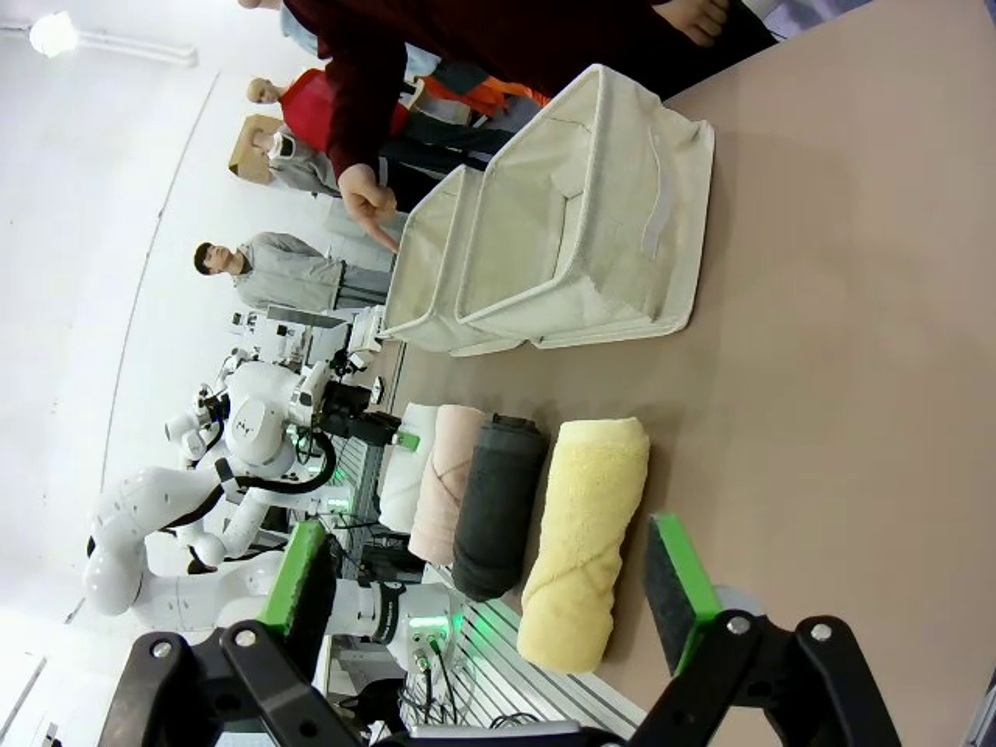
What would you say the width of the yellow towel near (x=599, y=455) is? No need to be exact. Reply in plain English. Edge to edge, the yellow towel near (x=599, y=455) spans 65 mm.
